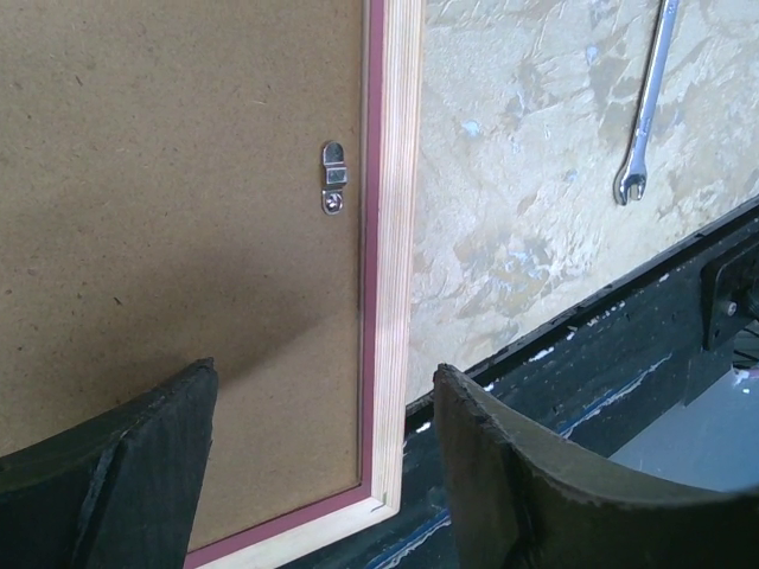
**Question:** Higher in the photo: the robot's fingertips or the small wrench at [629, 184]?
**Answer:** The small wrench at [629, 184] is higher in the photo.

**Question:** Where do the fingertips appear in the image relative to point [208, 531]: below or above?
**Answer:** The fingertips appear above point [208, 531] in the image.

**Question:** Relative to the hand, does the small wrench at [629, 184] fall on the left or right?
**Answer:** Right.

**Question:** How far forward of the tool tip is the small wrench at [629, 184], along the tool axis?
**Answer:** It's 131 millimeters.

